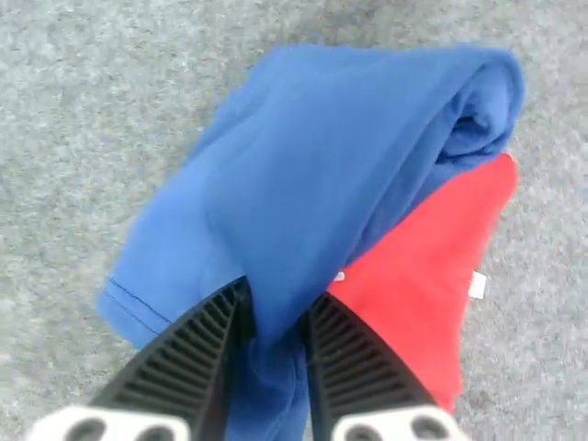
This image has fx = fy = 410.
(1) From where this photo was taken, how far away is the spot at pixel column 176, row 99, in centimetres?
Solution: 24.6 centimetres
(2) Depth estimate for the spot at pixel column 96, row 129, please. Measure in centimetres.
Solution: 24.2 centimetres
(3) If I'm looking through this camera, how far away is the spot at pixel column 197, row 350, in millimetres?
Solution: 98 millimetres
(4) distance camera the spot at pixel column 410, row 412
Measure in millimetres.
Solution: 77 millimetres
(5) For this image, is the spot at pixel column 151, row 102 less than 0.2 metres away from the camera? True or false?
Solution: false
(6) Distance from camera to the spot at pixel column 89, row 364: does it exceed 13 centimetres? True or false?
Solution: true
